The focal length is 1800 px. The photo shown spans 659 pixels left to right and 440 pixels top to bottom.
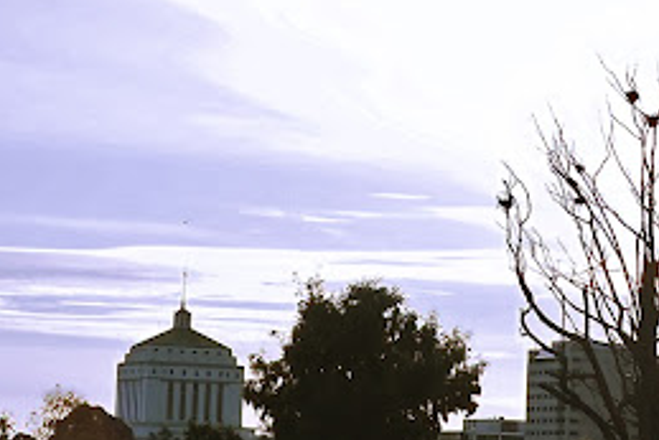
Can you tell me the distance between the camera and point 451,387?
61358 mm

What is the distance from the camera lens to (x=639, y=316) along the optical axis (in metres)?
56.5

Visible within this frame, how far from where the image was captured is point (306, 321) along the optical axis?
6132 cm

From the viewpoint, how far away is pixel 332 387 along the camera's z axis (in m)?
59.7

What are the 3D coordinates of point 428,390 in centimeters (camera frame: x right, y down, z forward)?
(334, 575, 6054)

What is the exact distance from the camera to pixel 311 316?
2410 inches

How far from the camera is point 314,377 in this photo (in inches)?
2399

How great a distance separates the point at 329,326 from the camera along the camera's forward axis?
199ft

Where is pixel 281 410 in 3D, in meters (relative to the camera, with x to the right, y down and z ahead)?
(-1.67, 6.57, 61.92)

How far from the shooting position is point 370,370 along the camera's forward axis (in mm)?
60514

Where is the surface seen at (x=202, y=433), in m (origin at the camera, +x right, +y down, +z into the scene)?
(-4.58, 7.70, 64.94)

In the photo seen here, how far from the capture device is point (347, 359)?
199 ft
